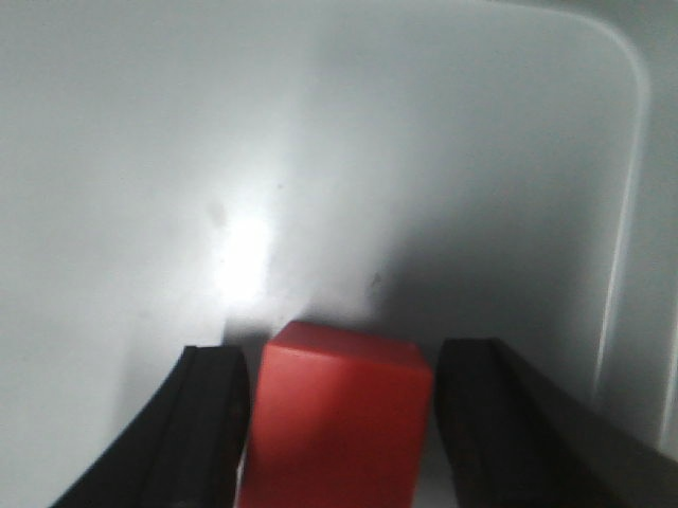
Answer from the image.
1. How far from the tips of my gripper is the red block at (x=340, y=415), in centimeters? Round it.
2cm.
